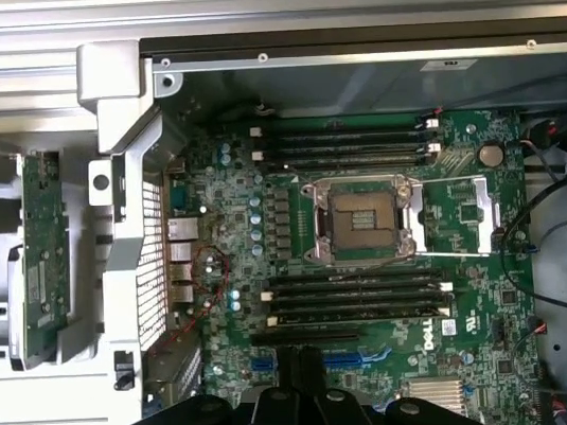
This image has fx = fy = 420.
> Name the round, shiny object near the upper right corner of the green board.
A coin-cell battery
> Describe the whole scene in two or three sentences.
An open metal computer case holds a green Dell motherboard with an exposed processor socket and rows of memory slots above and below it. A separate green circuit board sits at the left, outside the case. Dark gripper parts reach in from the bottom edge, and cables run along the right side.
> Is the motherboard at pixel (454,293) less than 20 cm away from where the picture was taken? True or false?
false
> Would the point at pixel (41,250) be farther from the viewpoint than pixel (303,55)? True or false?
true
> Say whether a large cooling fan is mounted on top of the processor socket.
No, the socket is uncovered.
